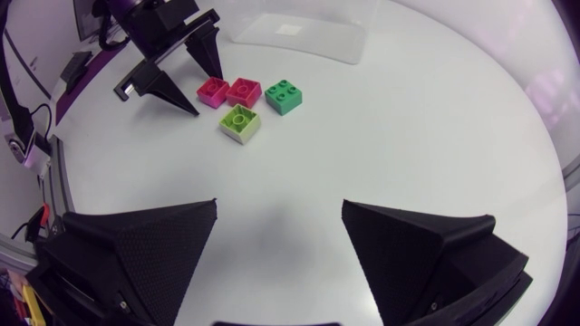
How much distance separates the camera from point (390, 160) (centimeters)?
19.8
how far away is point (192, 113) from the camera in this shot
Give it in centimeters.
23.8
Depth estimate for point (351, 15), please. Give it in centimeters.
32.7
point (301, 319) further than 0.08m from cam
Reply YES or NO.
YES.
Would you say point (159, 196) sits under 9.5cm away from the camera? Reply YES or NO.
NO.
